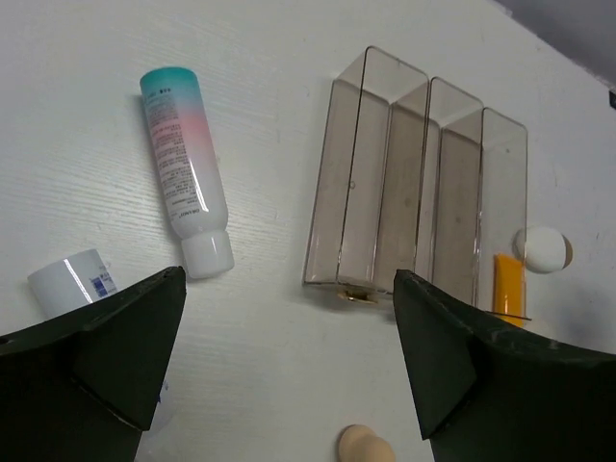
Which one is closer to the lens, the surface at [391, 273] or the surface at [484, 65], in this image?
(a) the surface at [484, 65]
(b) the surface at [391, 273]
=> b
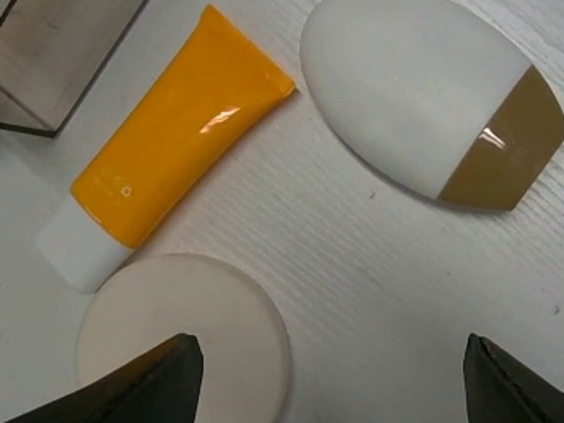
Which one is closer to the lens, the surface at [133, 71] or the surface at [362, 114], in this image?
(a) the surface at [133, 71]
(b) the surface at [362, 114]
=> b
